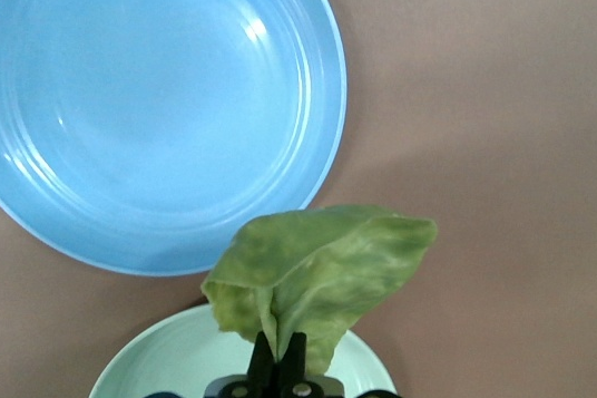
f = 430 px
Input: Width across the lettuce, please. I need it in cm.
Output: about 6.8 cm
Input: How far does the camera sit from the lettuce (cm)?
Output: about 15.3 cm
